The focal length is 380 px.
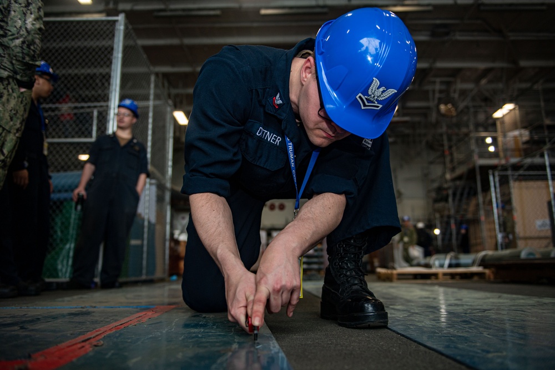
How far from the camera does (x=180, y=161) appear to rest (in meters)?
17.5

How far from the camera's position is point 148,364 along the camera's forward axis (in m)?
0.67

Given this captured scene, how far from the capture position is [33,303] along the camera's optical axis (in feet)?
6.34

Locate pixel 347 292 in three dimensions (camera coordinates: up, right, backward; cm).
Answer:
(-36, 23, -126)

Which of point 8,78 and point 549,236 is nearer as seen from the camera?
point 8,78

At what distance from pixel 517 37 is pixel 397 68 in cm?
1107

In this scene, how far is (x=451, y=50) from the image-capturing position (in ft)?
35.4

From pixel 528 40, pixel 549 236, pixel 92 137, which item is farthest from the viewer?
pixel 528 40

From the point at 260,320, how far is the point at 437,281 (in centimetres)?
588

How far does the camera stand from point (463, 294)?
2.53 metres

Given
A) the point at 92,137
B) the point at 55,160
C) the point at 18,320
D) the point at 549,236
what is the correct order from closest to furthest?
the point at 18,320 < the point at 92,137 < the point at 55,160 < the point at 549,236

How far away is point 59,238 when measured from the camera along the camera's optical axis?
13.0 ft

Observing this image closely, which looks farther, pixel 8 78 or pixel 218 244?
pixel 8 78

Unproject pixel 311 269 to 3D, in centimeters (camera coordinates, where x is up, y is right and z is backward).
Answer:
(-290, 117, -1309)

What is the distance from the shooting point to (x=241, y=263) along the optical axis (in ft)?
3.04

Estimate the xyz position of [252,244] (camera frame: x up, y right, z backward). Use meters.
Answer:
(-0.27, -0.11, -1.70)

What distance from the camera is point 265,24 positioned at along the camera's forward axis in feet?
30.2

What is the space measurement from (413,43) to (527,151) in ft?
38.4

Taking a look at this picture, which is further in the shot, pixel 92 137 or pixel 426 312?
pixel 92 137

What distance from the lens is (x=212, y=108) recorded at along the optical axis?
1.20m

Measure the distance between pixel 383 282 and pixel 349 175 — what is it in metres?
4.72

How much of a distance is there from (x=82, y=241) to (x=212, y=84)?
10.1ft

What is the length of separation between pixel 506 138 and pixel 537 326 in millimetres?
11403
